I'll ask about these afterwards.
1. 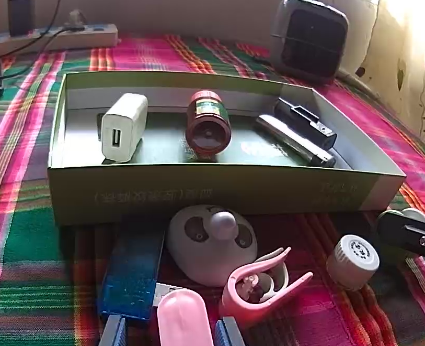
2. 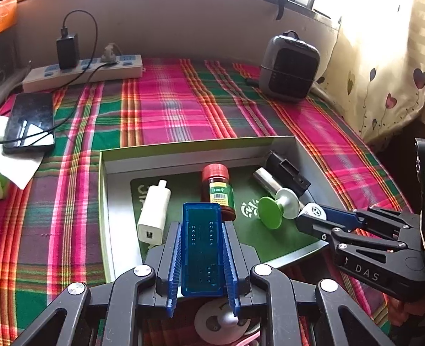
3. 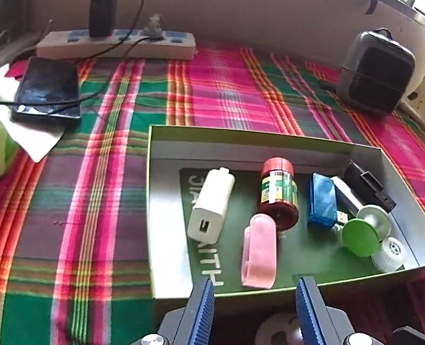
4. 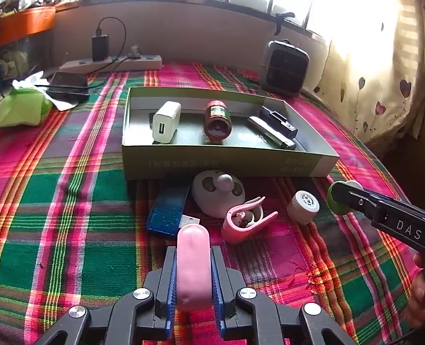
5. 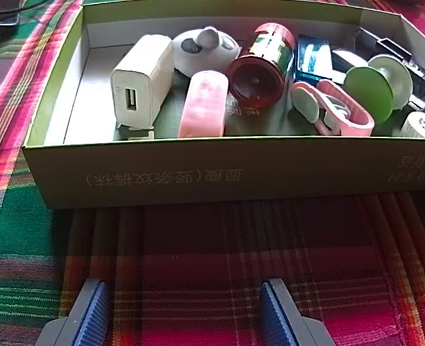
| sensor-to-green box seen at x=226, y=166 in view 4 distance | 0.187 m |
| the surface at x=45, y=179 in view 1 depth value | 0.177 m |
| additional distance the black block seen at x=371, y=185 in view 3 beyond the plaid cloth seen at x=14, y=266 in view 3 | 0.091 m |
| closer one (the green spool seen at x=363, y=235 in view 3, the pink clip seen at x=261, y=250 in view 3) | The pink clip |
